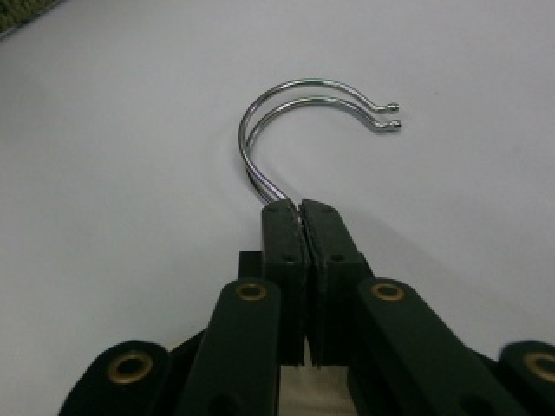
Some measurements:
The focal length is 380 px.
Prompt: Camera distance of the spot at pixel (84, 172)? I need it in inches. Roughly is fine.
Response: 5 inches

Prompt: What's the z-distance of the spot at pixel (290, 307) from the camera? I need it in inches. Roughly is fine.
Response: 3 inches

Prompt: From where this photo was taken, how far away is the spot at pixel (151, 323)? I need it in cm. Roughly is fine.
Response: 10 centimetres

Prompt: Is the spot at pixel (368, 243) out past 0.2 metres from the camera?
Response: No

